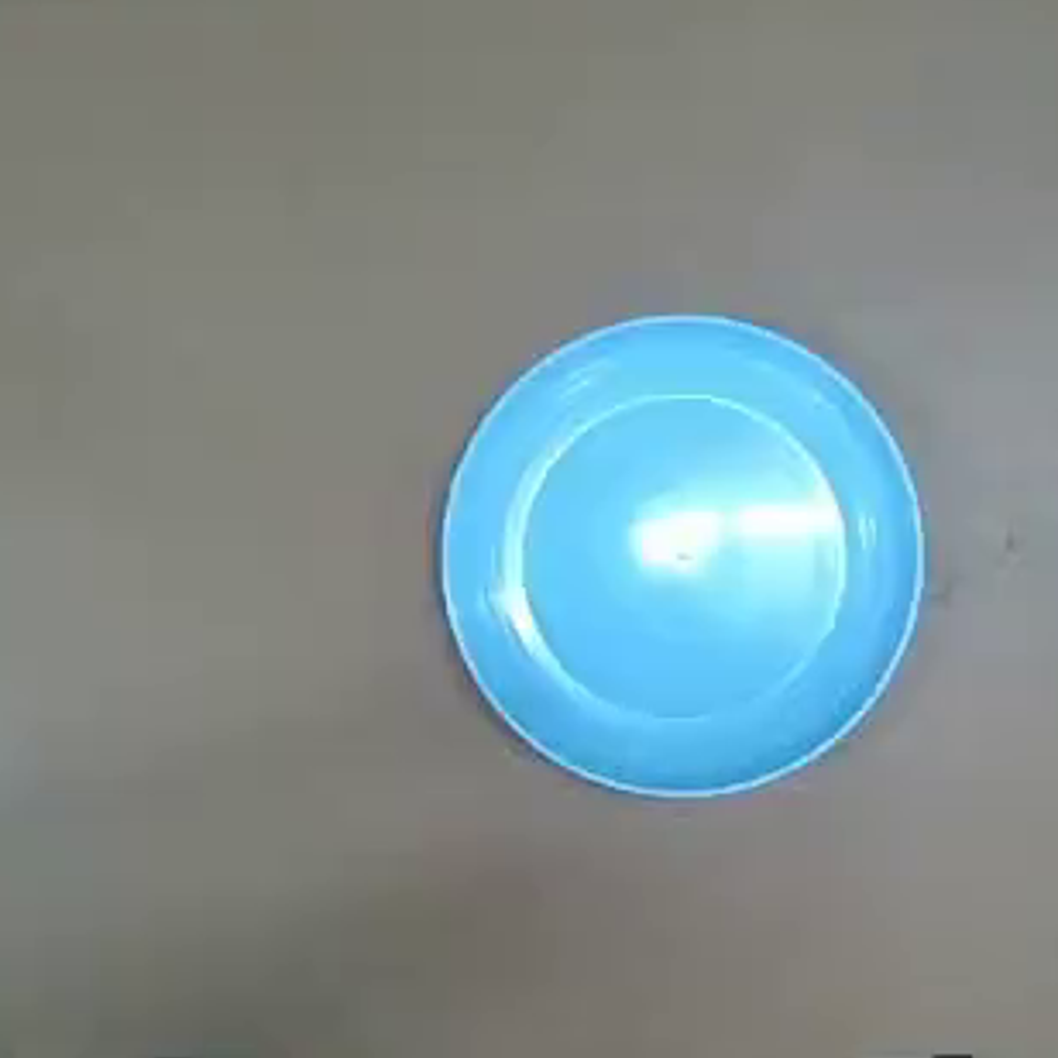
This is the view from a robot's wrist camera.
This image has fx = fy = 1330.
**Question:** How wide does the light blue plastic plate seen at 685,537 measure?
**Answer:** About 197 mm.

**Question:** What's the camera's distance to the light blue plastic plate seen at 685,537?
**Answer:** About 564 mm.

